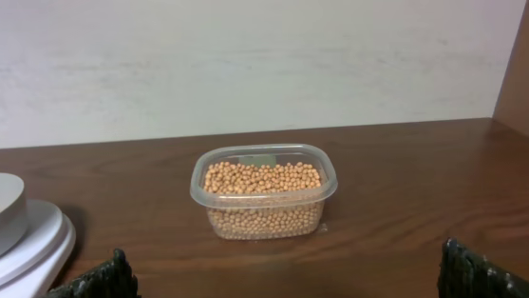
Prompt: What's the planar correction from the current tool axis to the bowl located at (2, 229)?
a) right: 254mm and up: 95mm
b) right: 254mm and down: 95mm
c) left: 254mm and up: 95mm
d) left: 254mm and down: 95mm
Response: d

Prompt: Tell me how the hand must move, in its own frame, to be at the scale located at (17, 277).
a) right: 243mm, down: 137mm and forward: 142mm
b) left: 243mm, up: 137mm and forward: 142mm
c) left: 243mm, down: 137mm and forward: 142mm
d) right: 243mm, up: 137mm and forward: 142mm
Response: c

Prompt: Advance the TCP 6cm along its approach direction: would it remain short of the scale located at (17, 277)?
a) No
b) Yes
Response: b

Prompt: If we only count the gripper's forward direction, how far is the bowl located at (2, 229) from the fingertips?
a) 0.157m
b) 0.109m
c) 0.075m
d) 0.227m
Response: a

